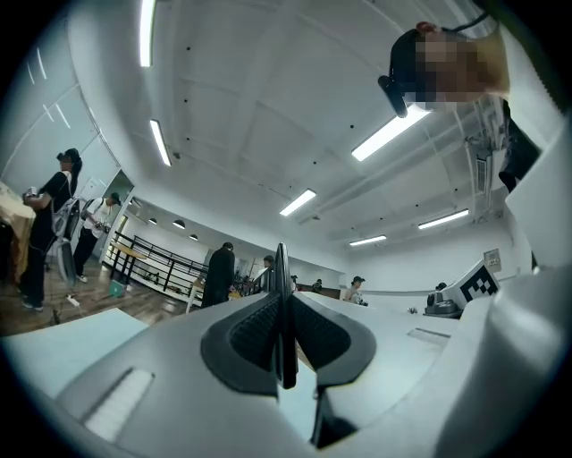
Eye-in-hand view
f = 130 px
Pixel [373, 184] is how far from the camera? I'd estimate 258.3 centimetres.
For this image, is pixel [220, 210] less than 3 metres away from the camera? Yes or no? No
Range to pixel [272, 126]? 214.3 centimetres, roughly.
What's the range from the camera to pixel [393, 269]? 379.7 centimetres.
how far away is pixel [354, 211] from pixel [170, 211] Approximately 510.2 centimetres.
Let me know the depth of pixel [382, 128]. Approximately 104.1 centimetres.
